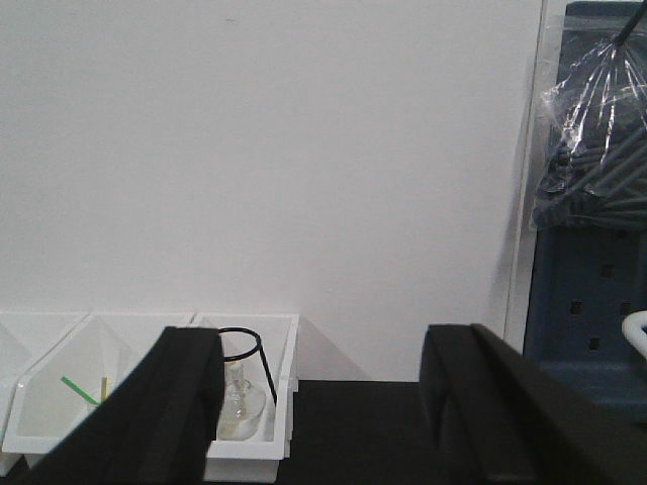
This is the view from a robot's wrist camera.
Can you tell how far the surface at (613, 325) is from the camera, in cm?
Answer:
73.0 cm
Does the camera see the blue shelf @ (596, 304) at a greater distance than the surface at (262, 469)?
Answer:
yep
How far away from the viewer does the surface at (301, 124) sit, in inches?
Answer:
27.2 in
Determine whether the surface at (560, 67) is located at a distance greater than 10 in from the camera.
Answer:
yep
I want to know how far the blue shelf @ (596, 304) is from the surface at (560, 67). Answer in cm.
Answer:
33.6 cm
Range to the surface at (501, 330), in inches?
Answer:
30.1 in
